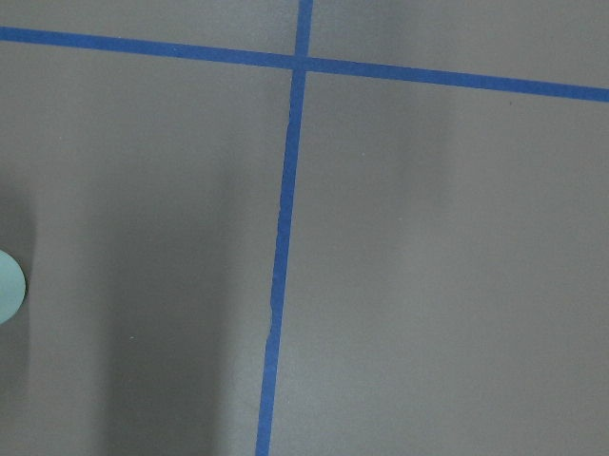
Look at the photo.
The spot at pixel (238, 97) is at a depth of 0.33 meters.
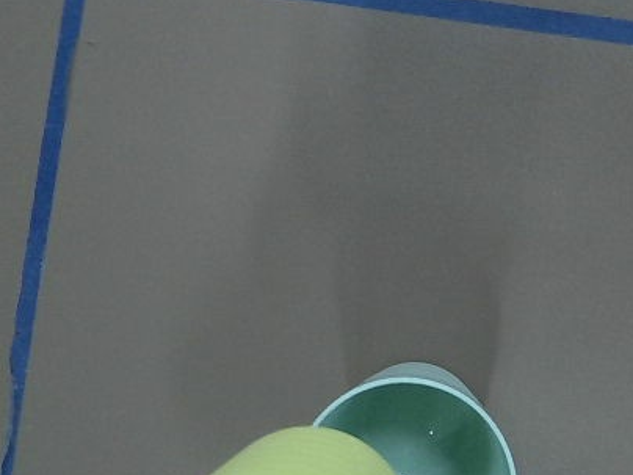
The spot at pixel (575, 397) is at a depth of 0.31 meters.
